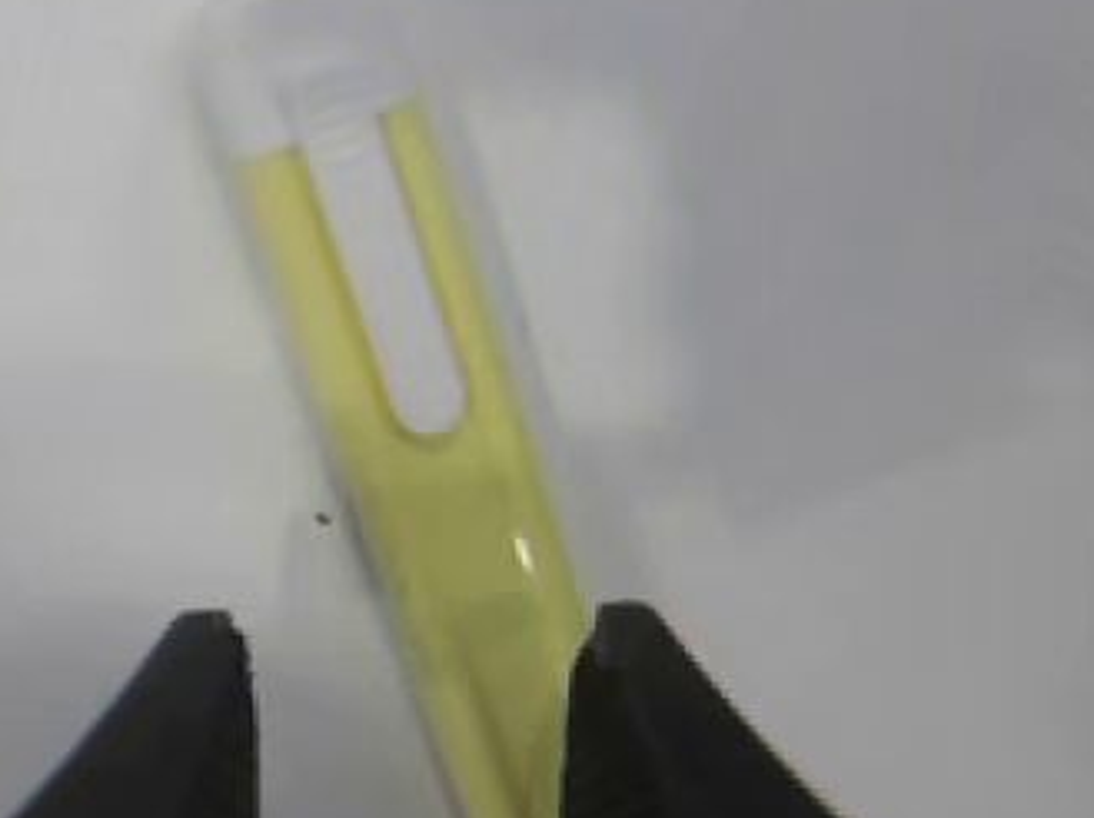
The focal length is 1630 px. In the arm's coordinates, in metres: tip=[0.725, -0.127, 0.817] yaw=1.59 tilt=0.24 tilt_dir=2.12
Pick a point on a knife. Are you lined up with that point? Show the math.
Knife: pixel (400, 417)
Where the gripper would land: (366, 573)
Gap right in the image ≈ 0.002 m
Gap up in the image ≈ 0.014 m
Image right, in the arm's axes = (cos(yaw), sin(yaw)) = (cos(1.59), sin(1.59)) = (-0.019, 1.000)
Image up, in the arm's axes = (-sin(yaw), cos(yaw)) = (-1.000, -0.019)
Move = gap right * image right + gap up * image up = 0.002 * (-0.019, 1.000) + 0.014 * (-1.000, -0.019) = (-0.014, 0.002) m
Goal = tip + move = (0.725, -0.127) + (-0.014, 0.002) = (0.711, -0.125) m
Distance to move = sqrt((-0.014)^2 + 0.002^2) = 0.014 m
Lined up (within 0.02 m)? 0.014 < 0.02, so yes
